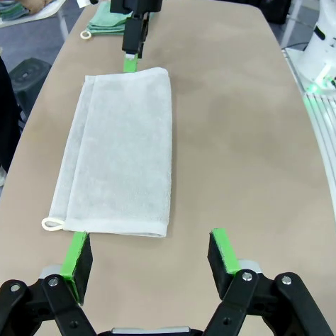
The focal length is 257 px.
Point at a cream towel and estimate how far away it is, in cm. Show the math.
Position in the image: (119, 158)
Edge pixels: (65, 146), (172, 153)
Apparent span = sqrt((172 - 65)^2 + (153 - 146)^2) = 107 px
True span: about 19.1 cm
Depth = focal length * true span / apparent span = 257 * 19.1 / 107 = 45.9 cm
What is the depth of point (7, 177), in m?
0.421
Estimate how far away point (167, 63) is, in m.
0.550
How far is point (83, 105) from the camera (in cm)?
49.3
